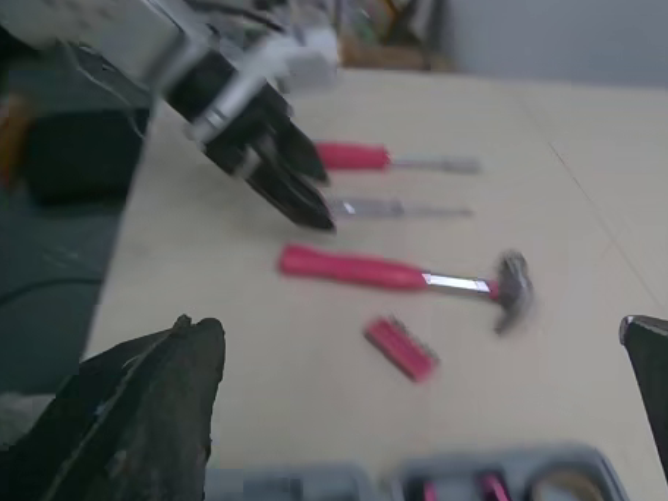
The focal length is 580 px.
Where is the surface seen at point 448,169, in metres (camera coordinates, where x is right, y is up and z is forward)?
(0.105, 0.074, 0.523)

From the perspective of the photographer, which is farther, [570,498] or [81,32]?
[81,32]

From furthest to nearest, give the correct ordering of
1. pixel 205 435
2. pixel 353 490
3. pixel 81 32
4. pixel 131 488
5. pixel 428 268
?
pixel 428 268, pixel 81 32, pixel 353 490, pixel 205 435, pixel 131 488

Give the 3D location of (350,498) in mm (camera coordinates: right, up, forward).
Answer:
(8, -116, 262)

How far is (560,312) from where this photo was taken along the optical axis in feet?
1.275

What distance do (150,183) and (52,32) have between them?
0.478 feet

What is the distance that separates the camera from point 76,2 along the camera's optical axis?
1.086 feet

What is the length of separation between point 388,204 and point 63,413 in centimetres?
41.7

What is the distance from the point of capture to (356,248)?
1.401 ft

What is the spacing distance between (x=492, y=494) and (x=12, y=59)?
0.368m

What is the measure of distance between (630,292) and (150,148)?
408 mm

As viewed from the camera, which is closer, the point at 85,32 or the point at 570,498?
the point at 570,498

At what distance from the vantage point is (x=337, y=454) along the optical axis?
0.294 m

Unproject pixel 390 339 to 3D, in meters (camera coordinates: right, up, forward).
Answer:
(0.035, -0.055, 0.354)

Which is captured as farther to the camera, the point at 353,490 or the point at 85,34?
the point at 85,34

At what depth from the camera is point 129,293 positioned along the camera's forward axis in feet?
1.247

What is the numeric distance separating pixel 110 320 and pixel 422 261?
0.214m

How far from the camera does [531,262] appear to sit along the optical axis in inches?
16.86

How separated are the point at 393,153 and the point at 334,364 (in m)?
0.254

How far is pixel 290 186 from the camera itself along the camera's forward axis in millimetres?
406

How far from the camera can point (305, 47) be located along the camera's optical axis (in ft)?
1.267

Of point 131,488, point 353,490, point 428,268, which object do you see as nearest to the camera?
point 131,488

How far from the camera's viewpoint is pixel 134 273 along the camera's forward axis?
394 mm
